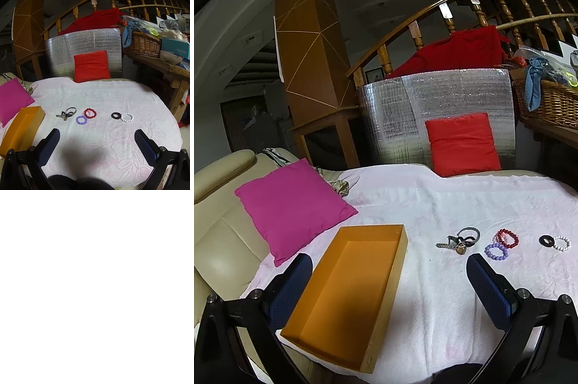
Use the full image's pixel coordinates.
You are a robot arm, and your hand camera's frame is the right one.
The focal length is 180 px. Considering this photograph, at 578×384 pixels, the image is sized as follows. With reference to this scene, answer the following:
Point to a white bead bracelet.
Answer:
[561, 243]

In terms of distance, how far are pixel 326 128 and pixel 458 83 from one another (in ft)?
2.88

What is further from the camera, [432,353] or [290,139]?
[290,139]

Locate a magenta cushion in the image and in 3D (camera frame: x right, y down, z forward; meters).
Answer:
[294,204], at (-0.346, 0.042, 0.623)

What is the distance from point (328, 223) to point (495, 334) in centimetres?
63.2

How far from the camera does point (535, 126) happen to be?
716 mm

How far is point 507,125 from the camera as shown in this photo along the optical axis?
3.023 ft

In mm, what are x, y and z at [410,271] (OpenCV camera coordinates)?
(59, 191, 406)

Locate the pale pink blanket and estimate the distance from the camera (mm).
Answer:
[448,201], 644 mm

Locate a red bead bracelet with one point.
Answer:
(508, 238)

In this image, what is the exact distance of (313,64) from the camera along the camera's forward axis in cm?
86.5

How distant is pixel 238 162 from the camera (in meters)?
0.68

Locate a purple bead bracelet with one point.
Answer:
[496,252]

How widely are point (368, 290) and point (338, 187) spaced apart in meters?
0.52

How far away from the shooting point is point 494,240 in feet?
1.32

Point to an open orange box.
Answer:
(347, 292)

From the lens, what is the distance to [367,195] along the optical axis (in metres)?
0.82

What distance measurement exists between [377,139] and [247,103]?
177.29 inches

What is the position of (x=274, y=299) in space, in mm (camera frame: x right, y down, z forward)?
(-51, 48, 60)

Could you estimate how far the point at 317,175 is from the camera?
771 mm

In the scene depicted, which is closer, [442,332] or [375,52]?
[442,332]

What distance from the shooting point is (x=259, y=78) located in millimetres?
2945

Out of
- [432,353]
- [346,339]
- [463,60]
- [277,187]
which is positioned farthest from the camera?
[463,60]
